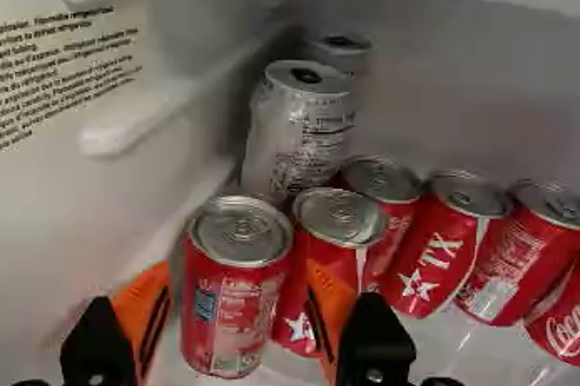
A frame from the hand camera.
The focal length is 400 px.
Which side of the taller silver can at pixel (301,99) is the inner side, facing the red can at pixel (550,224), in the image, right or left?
Right
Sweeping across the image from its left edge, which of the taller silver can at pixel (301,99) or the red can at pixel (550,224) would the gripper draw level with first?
The taller silver can
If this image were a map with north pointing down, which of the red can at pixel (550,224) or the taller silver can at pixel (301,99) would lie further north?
The red can
